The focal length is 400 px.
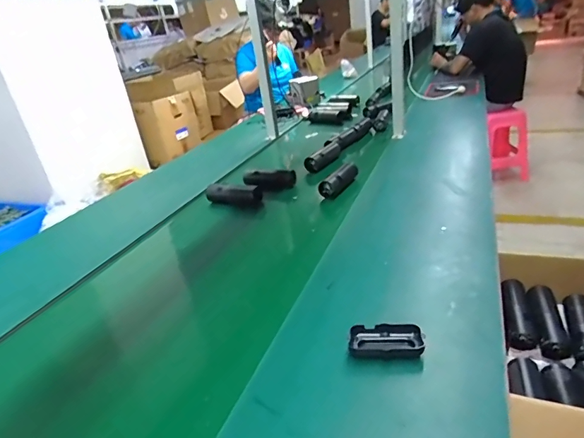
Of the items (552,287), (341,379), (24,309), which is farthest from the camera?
(24,309)

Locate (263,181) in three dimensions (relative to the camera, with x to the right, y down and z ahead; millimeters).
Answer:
(-85, -113, 1242)

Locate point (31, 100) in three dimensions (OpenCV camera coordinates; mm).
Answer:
(-1264, -576, 2044)

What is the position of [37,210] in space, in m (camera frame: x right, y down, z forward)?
(-1.197, -0.042, 1.983)

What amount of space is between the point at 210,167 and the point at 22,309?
1005mm

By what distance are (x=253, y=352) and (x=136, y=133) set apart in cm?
183.6

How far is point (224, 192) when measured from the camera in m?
1.239

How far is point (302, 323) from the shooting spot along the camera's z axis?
2.451 feet

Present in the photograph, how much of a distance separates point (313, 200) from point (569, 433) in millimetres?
1004

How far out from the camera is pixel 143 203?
6.676ft

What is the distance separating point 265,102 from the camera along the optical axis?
1.913 m

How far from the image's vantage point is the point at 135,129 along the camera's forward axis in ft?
8.585

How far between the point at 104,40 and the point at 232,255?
175.5 cm

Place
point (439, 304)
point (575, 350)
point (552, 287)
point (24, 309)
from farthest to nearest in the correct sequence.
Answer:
point (24, 309), point (552, 287), point (575, 350), point (439, 304)

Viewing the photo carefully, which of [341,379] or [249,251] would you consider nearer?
[341,379]

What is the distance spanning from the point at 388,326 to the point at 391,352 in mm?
42

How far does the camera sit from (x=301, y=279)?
128.0 cm

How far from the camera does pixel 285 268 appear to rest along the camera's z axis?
4.226 feet

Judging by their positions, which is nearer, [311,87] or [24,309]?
[24,309]

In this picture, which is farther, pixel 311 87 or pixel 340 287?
pixel 311 87

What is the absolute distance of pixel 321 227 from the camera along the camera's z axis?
1.228m

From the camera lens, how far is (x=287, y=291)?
1300 mm

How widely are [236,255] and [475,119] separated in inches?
62.74
